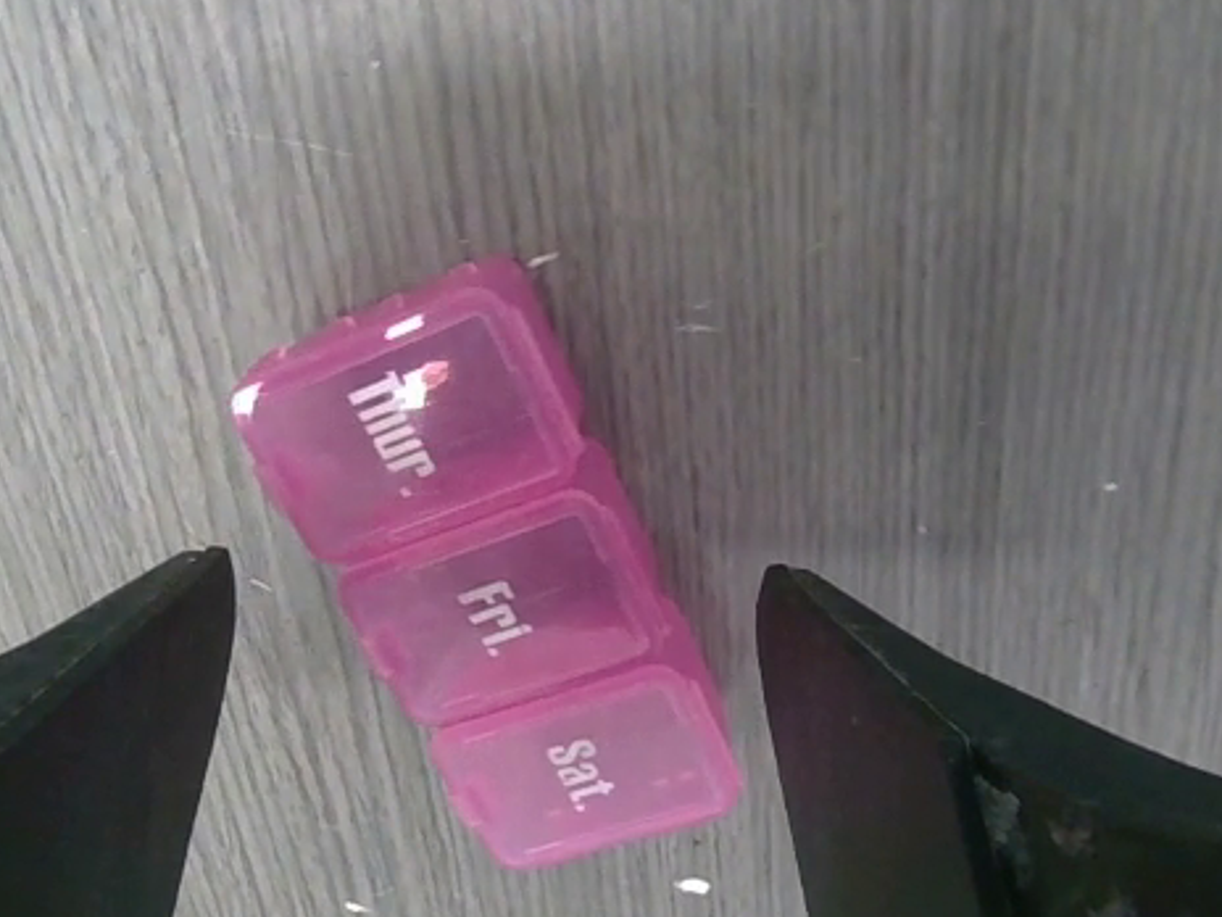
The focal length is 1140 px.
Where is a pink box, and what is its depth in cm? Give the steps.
Location: (588, 770)
Opposite edges: (459, 811), (723, 727)
Apparent size = sqrt((723 - 459)^2 + (811 - 727)^2) = 277 px
Actual size ≈ 4.1 cm
Depth = focal length * actual size / apparent size = 1140 * 4.1 / 277 = 16.9 cm
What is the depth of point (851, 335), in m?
0.15
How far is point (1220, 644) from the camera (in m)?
0.17
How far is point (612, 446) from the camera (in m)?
0.16
